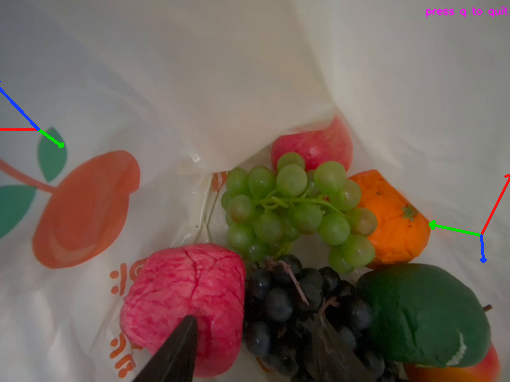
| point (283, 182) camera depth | 131 millimetres |
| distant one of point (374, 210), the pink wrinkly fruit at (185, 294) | point (374, 210) |
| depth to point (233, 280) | 109 millimetres |
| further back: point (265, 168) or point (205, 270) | point (265, 168) |
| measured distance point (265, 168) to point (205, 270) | 72 millimetres |
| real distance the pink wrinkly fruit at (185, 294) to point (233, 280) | 24 millimetres |
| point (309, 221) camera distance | 127 millimetres |
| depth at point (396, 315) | 131 millimetres |
